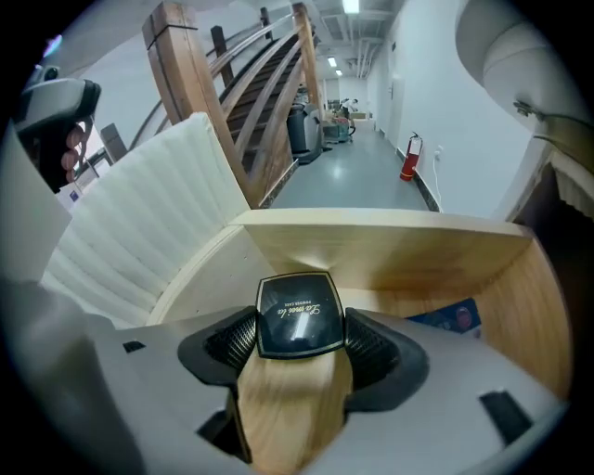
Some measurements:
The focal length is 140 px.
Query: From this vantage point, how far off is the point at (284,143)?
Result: 1271 millimetres from the camera.
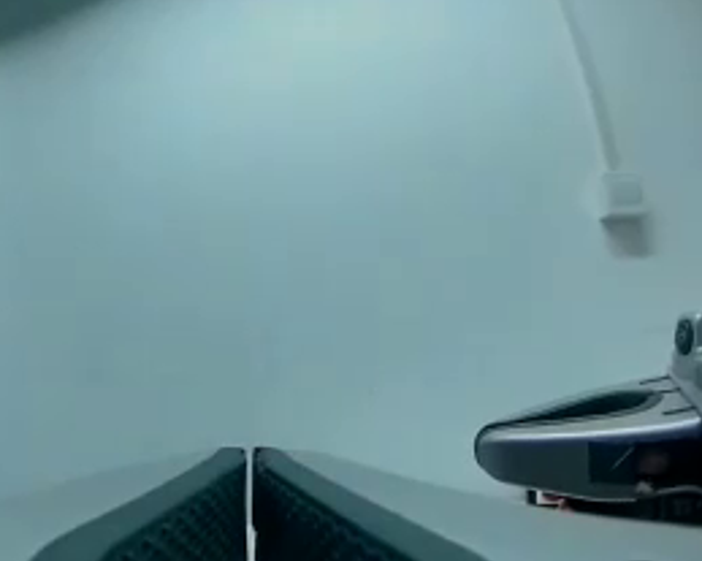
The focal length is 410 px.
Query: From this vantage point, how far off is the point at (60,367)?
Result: 921 millimetres from the camera.
